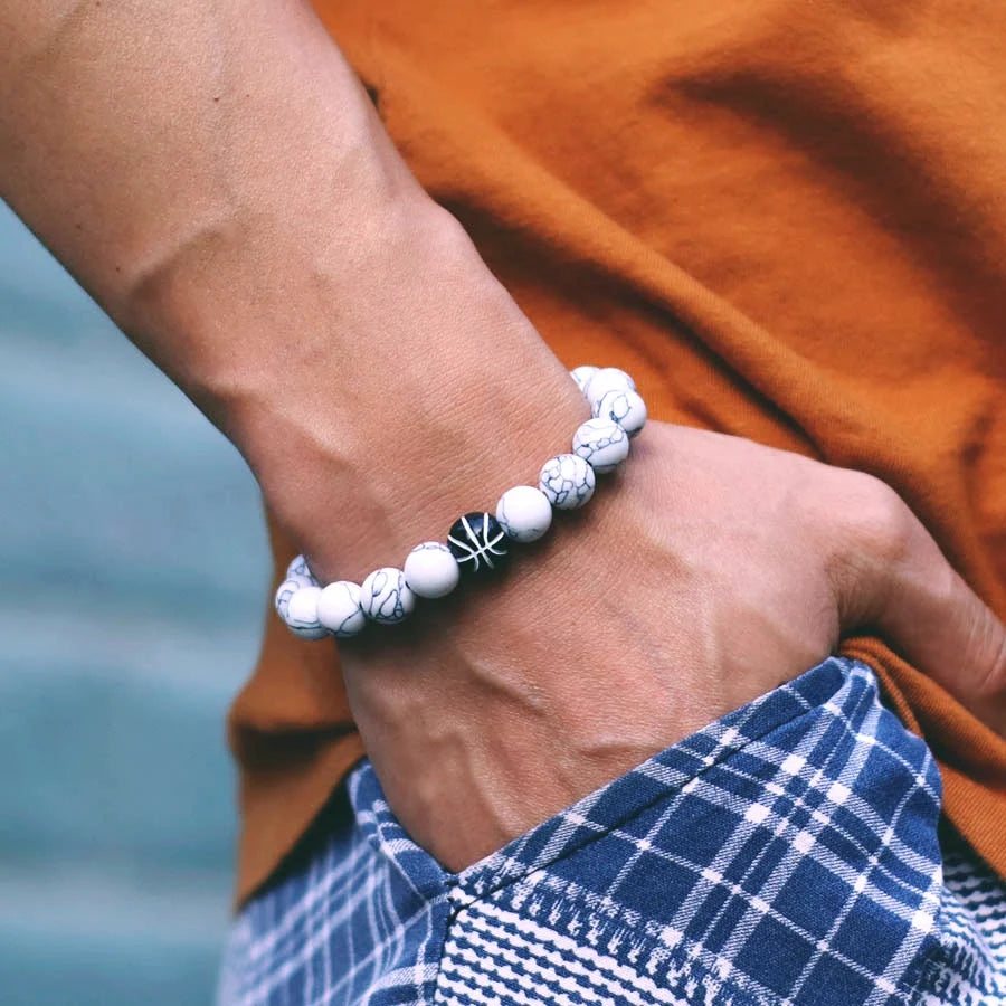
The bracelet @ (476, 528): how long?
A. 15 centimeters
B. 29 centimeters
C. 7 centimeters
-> C. 7 centimeters
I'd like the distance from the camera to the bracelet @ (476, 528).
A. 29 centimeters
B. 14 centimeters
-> A. 29 centimeters
